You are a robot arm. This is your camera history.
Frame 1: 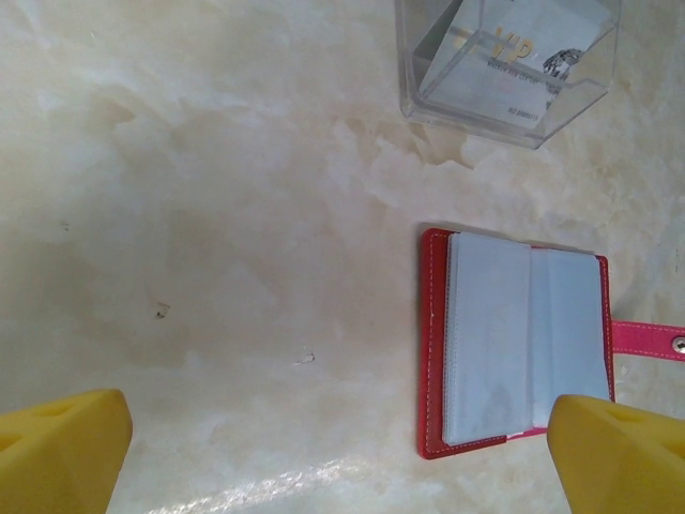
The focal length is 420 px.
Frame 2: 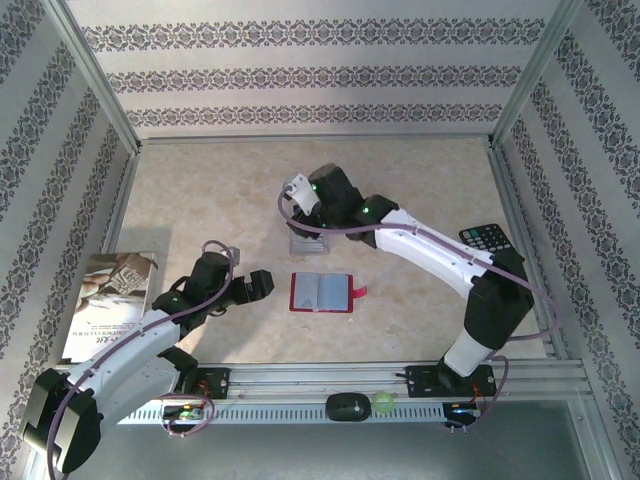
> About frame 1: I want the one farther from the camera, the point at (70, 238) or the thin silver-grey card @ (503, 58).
Comparing the point at (70, 238) with the thin silver-grey card @ (503, 58), the object at greater depth is the thin silver-grey card @ (503, 58).
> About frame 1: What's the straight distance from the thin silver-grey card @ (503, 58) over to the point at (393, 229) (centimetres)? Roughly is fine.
distance from the thin silver-grey card @ (503, 58) to the point at (393, 229) is roughly 10 cm
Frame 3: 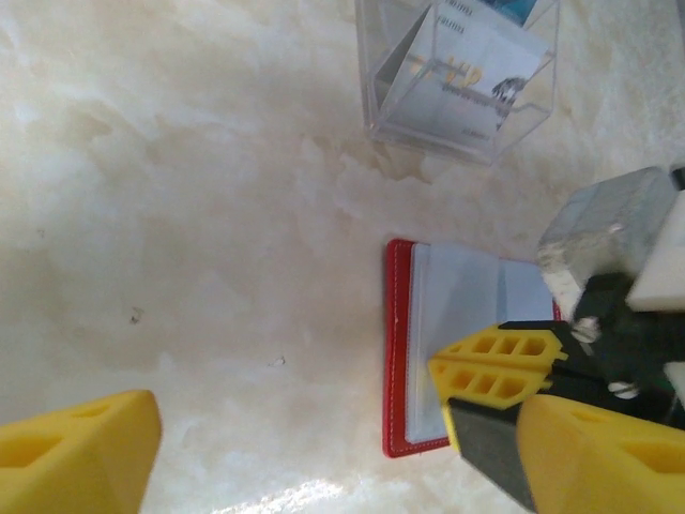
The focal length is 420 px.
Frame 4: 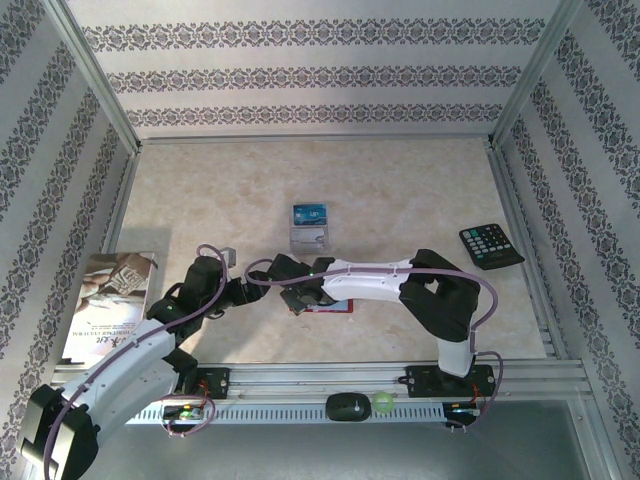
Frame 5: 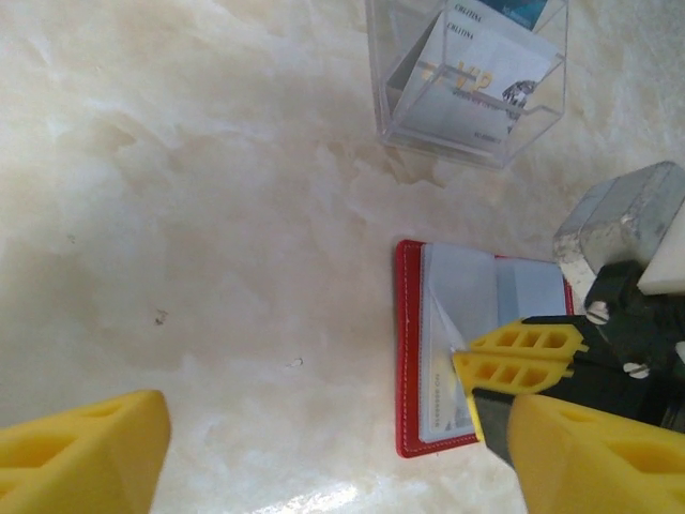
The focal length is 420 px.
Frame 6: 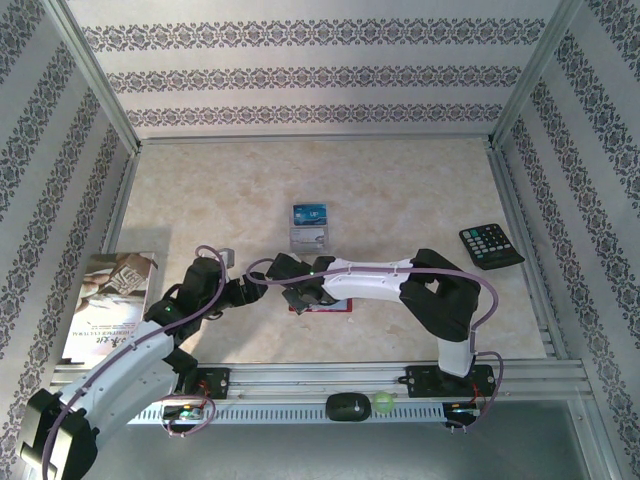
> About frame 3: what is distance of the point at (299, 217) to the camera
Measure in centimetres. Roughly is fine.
The point at (299, 217) sits 19 cm from the camera.
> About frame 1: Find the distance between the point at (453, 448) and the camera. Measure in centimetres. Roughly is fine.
The point at (453, 448) appears at a camera distance of 19 cm.
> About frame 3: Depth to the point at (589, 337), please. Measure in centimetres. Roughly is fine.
The point at (589, 337) lies at roughly 11 cm from the camera.
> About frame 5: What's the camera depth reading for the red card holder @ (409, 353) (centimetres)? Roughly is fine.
From where the picture was taken, the red card holder @ (409, 353) is about 20 cm away.
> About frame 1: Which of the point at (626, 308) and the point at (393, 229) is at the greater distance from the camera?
Of the two, the point at (626, 308) and the point at (393, 229), the farther is the point at (626, 308).
